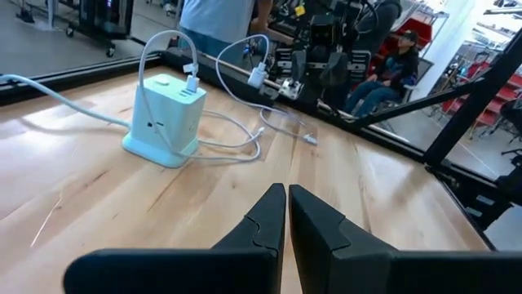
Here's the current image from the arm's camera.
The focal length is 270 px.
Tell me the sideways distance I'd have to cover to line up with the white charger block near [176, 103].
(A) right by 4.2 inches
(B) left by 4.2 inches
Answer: (B) left by 4.2 inches
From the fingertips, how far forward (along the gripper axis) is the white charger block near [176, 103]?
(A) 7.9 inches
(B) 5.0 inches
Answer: (A) 7.9 inches
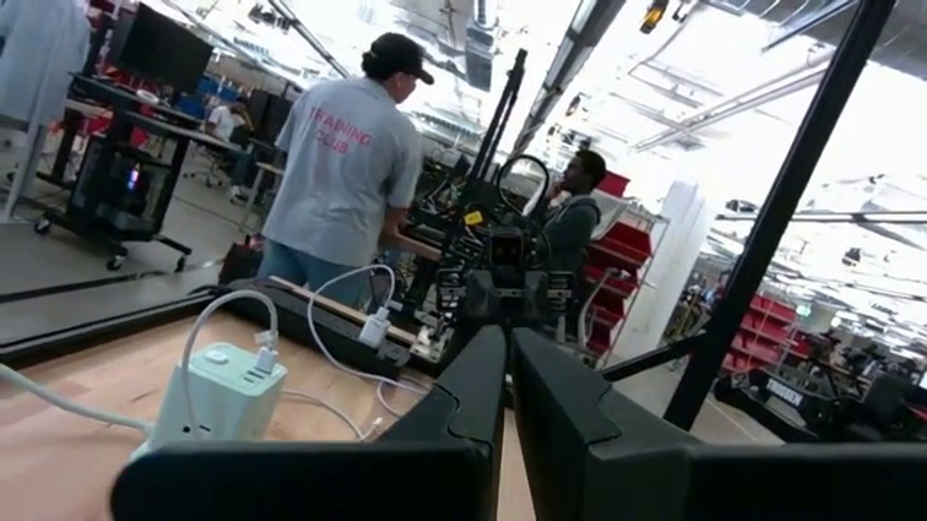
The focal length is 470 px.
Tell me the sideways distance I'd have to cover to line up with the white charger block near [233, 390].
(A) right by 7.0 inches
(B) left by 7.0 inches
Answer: (B) left by 7.0 inches
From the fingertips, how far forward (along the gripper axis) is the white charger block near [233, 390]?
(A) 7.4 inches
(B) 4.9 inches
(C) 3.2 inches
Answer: (A) 7.4 inches
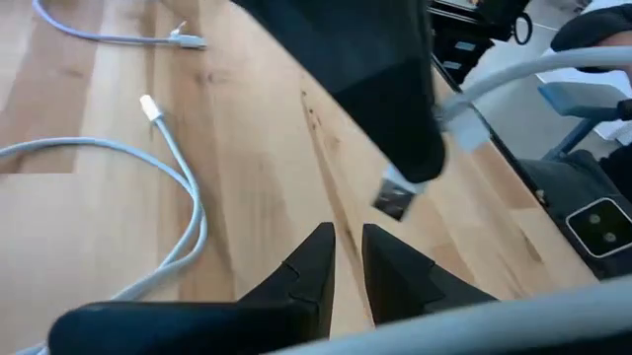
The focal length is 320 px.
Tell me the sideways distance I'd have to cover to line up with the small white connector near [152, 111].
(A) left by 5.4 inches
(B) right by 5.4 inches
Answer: (A) left by 5.4 inches
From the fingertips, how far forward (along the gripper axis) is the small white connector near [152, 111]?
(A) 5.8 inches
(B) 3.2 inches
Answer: (A) 5.8 inches
